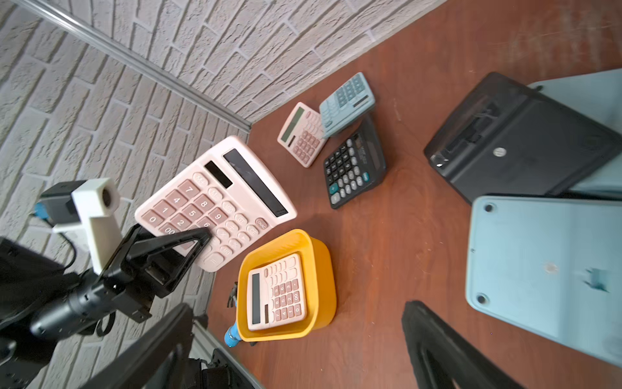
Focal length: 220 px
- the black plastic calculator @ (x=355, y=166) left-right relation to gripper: Right
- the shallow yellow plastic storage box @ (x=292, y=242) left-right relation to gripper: Left
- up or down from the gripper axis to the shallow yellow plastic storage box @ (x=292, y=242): Down
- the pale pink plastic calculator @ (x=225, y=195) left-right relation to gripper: Left
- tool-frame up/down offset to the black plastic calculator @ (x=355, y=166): 5.5 cm down
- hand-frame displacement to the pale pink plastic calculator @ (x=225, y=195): 9.7 cm left, 4.1 cm down, 18.3 cm forward
